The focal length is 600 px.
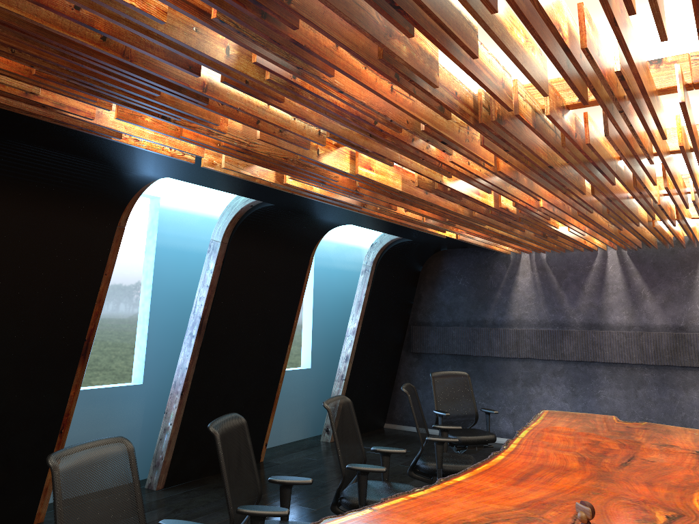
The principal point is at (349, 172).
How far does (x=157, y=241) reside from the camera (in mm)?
7419

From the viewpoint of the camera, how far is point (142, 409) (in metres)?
6.96

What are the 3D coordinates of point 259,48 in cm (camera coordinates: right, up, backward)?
(-38, 52, -250)

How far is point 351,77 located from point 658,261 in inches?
302

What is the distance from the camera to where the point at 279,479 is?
3.91 m

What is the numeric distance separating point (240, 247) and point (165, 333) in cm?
156

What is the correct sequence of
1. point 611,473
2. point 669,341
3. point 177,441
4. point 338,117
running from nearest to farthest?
point 338,117, point 611,473, point 177,441, point 669,341

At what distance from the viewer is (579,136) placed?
3744 mm

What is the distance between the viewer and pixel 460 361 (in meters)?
9.98

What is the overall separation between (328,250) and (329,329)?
1348 mm

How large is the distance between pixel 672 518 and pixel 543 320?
6283mm

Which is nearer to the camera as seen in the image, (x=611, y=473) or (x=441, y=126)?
(x=441, y=126)

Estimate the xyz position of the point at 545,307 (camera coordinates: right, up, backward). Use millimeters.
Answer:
(3091, -2129, -9428)

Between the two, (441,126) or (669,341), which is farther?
(669,341)

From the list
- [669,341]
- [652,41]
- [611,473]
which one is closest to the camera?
[652,41]

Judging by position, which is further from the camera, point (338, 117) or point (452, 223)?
point (452, 223)

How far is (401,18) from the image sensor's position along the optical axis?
7.39 ft

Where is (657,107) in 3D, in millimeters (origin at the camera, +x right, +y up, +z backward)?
(1667, 350, -3237)

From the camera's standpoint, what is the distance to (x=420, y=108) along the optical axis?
10.8 feet

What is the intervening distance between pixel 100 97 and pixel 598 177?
3.54 m

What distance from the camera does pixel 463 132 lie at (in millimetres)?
3785

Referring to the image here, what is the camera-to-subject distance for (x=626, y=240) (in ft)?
26.6

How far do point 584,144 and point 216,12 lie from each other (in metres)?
2.63
